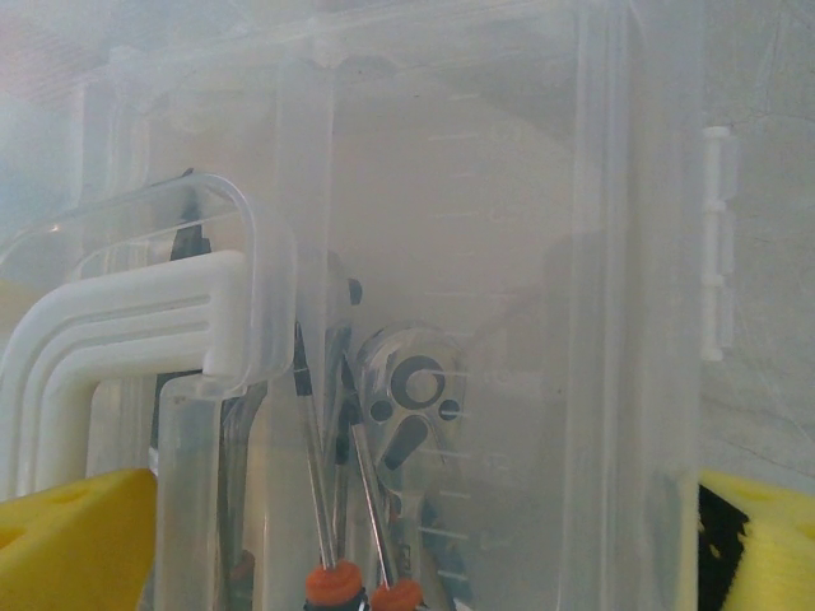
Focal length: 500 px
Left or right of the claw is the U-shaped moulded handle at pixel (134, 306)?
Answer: For the U-shaped moulded handle at pixel (134, 306), it's left.
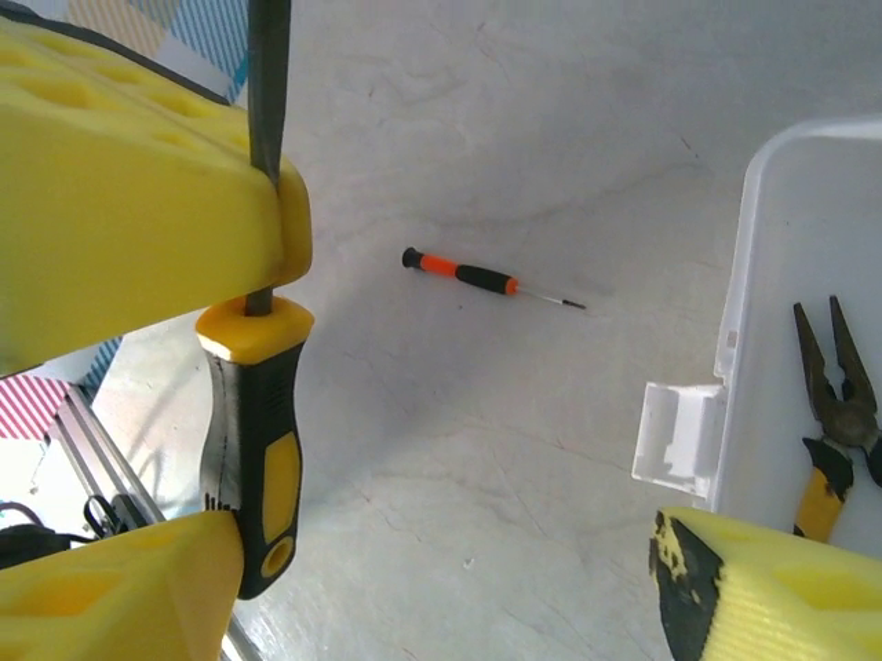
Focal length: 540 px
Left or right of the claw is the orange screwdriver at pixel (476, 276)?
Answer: For the orange screwdriver at pixel (476, 276), it's right.
